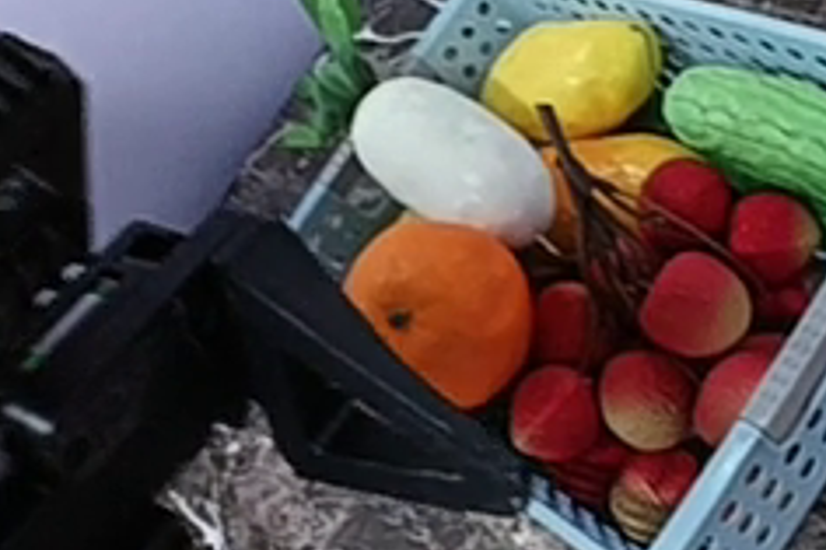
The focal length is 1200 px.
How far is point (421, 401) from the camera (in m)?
0.232
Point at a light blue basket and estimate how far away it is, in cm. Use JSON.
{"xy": [726, 537], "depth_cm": 38.9}
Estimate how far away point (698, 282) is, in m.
0.433
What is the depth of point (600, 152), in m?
0.524
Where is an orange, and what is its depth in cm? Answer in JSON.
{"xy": [446, 299], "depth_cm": 43.5}
